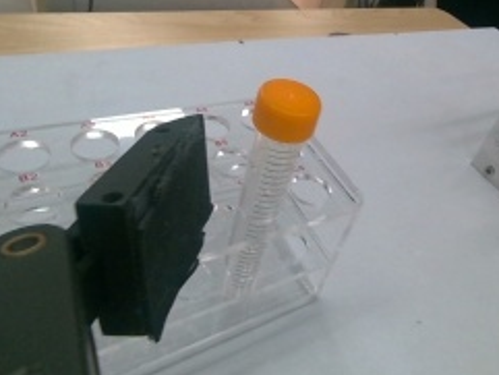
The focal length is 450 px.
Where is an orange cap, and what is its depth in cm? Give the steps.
Pixel: (286, 102)
Edges: (257, 101), (316, 121)
Apparent size = √((316 - 257)² + (121 - 101)²) = 62 px
Real size ≈ 1.9 cm
Depth = focal length × real size / apparent size = 450 × 1.9 / 62 = 13.8 cm
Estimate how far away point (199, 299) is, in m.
0.19
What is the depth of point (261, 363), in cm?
19.6
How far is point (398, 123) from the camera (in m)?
0.38
